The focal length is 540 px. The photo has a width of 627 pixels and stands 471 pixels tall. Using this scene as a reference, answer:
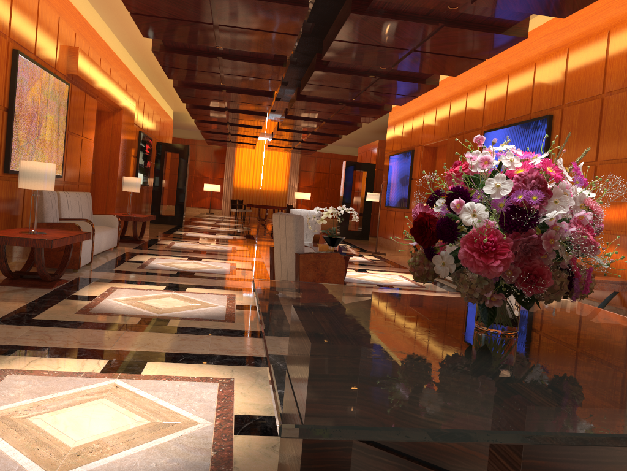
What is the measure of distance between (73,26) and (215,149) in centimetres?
1970

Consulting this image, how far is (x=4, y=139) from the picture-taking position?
6.34 meters

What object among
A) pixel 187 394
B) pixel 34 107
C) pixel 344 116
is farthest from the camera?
pixel 344 116

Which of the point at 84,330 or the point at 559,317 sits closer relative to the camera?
the point at 559,317

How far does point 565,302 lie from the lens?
2611mm

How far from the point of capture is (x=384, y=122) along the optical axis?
19.8 m

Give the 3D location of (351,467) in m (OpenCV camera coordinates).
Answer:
(0.10, 0.69, 1.49)

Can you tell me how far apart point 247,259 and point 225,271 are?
171 centimetres

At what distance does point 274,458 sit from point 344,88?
8.63m

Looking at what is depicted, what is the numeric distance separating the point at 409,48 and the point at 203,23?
2745 mm

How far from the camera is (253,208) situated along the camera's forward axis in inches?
1119

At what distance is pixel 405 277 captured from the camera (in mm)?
8954

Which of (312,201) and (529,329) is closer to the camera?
(529,329)

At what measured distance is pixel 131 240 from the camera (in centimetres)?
1065

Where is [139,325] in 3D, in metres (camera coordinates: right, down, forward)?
(-1.41, 0.90, 4.38)

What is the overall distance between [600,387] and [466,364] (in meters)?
0.31

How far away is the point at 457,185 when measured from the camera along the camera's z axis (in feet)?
5.68

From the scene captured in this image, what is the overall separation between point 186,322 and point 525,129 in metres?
5.84

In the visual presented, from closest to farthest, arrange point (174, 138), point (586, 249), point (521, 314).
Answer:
point (586, 249)
point (521, 314)
point (174, 138)

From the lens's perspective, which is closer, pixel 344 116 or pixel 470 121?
pixel 470 121

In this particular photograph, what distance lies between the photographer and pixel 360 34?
691 centimetres

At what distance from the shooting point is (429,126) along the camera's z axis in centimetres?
1230

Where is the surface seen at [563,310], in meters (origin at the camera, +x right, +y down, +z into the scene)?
(1.08, 0.42, 2.35)
